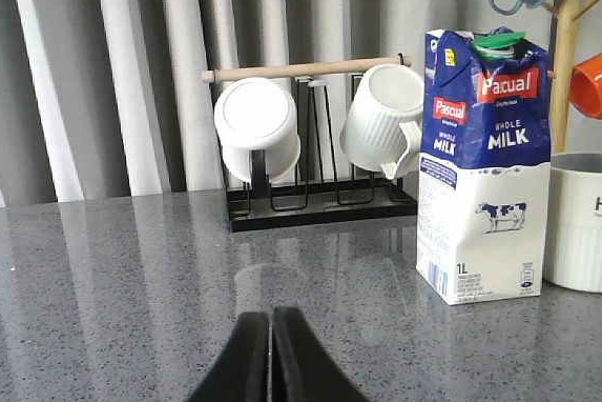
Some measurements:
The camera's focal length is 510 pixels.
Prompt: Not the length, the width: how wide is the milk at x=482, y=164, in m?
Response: Close to 0.097 m.

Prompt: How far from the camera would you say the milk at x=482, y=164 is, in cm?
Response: I'd say 35.1 cm.

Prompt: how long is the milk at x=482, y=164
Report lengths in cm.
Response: Roughly 19.3 cm at its longest.

